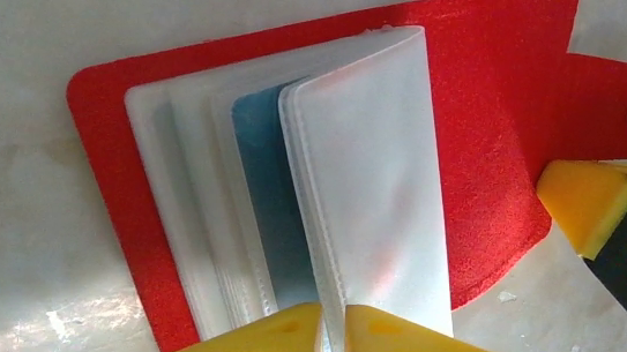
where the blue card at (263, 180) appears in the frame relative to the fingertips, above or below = above
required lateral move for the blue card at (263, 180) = left
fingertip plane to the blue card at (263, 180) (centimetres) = 1.4
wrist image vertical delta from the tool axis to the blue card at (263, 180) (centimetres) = up 2.7
